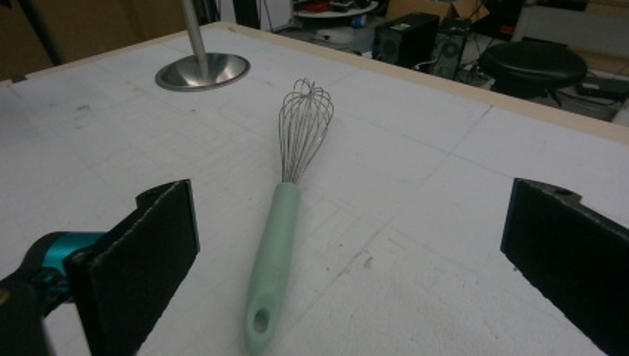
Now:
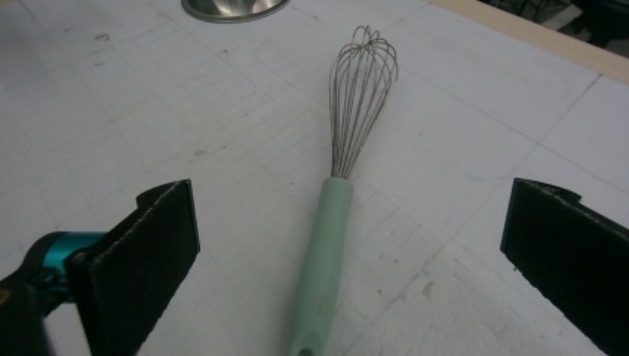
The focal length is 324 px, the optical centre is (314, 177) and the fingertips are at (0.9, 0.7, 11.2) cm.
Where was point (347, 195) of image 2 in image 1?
[296, 195]
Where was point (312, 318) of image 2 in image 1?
[266, 283]
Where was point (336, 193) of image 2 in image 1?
[285, 193]
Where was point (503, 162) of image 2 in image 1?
[424, 168]
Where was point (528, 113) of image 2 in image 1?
[441, 134]
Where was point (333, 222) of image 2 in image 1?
[283, 214]
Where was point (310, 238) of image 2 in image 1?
[265, 228]
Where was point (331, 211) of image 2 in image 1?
[281, 206]
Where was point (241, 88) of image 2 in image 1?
[206, 135]
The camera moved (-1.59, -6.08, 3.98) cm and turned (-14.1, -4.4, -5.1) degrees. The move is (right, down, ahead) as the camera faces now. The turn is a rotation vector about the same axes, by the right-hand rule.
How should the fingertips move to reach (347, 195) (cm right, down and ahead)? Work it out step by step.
Match in image 1: (296, 195)
Lens distortion: small
With the camera's turn undone = (296, 195) rotated by (14.1, 4.4, 5.1) degrees = (323, 114)
Shift in y = 114 - 195 = -81 px
Pixels from centre = 114 - 177 = -63 px
Depth = (focal length * move down - pixels from centre * move ahead) / shift = (324 * (-6.08) - (-63) * 3.98) / (-81) = (-1969.92 - (-250.74)) / (-81) = -1719.18 / (-81) = 21.2 cm
Right of the camera = (x - centre x) * depth / focal length = (347 - 314) * 21.2 / 324 = 2.2 cm
Down from the camera = (y - centre y) * depth / focal length = (195 - 177) * 21.2 / 324 = 1.2 cm
From the fingertips = (right, down, depth) - fingertips = (2.2, 1.2, 21.2) - (0.9, 0.7, 11.2) = (1.3, 0.5, 10.0) cm
Would the fingertips close on that exact spot? no
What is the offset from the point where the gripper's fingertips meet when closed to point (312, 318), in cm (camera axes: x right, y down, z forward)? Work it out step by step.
Match in image 1: (266, 283)
Lens distortion: small
With the camera's turn undone = (266, 283) rotated by (14.1, 4.4, 5.1) degrees = (288, 196)
Shift in y = 196 - 318 = -122 px
Pixels from centre = 196 - 177 = 19 px
Depth = (focal length * move down - pixels from centre * move ahead) / shift = (324 * (-6.08) - 19 * 3.98) / (-122) = (-1969.92 - 75.62) / (-122) = -2045.54 / (-122) = 16.8 cm
Right of the camera = (x - centre x) * depth / focal length = (312 - 314) * 16.8 / 324 = -0.1 cm
Down from the camera = (y - centre y) * depth / focal length = (318 - 177) * 16.8 / 324 = 7.3 cm
From the fingertips = (right, down, depth) - fingertips = (-0.1, 7.3, 16.8) - (0.9, 0.7, 11.2) = (-1.0, 6.6, 5.6) cm
Would the fingertips close on that exact spot? no
